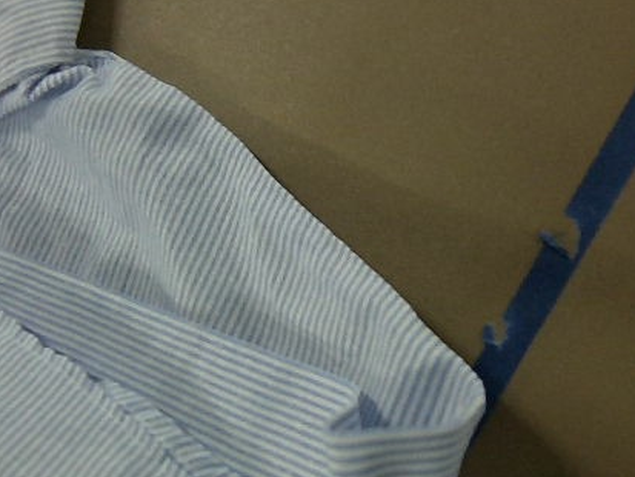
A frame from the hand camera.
Need to know the nearer one: the point at x=546, y=377 or the point at x=103, y=102.

point at x=546, y=377

Is it the point at x=385, y=176 or the point at x=312, y=462 that's closer to the camera?

point at x=312, y=462

Along the viewing direction, how far away is the point at x=53, y=273? Use centimeters. Just the number.

20.9

